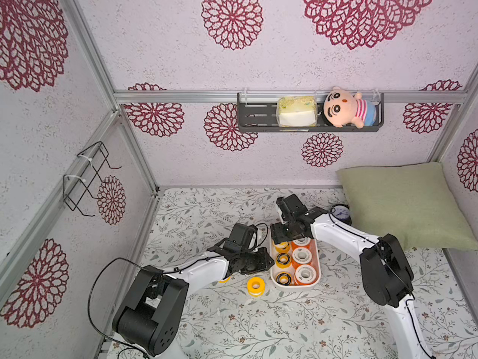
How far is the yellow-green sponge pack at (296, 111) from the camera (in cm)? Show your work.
Opposite edges: (276, 111), (316, 111)
Actual size ≈ 12.9 cm
Size in pixels = 316 − 276 = 40 px
Focal length ≈ 280 px
Depth = focal length × actual size ÷ size in pixels = 280 × 12.9 ÷ 40 = 90.3 cm
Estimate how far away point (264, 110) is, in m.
0.93
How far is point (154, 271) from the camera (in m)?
0.50
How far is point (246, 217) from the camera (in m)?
1.14
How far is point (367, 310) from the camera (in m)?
0.90
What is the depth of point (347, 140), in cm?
112.2
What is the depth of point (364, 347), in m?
0.82
